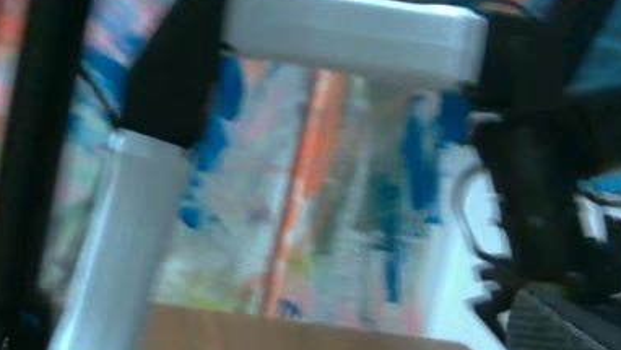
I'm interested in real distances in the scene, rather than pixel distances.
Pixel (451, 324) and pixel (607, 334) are 1.4 m apart.
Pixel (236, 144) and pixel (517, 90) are 0.9 m apart.
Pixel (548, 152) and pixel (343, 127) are 0.9 m apart.
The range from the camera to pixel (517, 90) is 0.4 m.
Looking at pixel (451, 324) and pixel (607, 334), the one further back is pixel (451, 324).
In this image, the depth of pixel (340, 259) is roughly 1.4 m.
